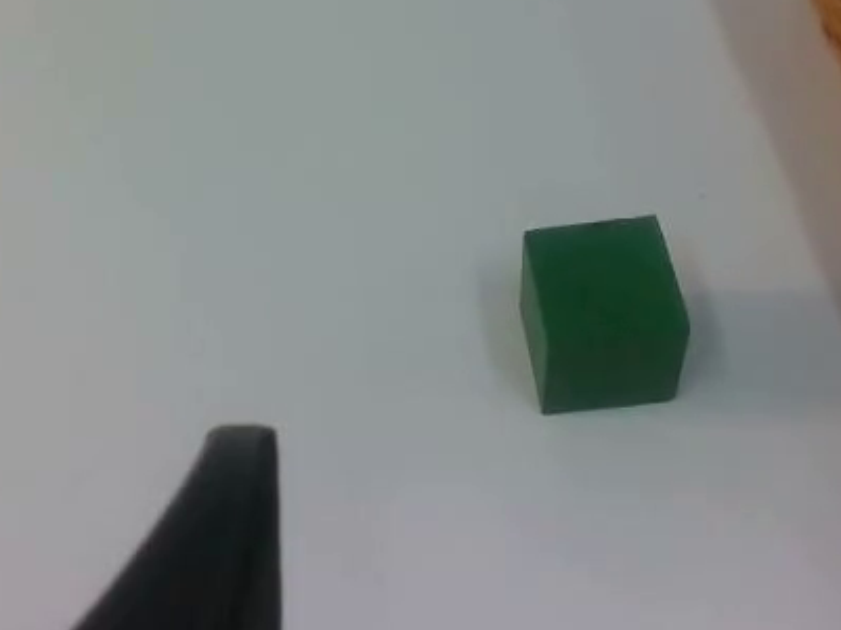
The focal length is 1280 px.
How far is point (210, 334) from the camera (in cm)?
50.6
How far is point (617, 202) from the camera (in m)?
0.530
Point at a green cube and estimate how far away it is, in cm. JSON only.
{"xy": [598, 311], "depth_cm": 43.9}
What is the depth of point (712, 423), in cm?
46.2
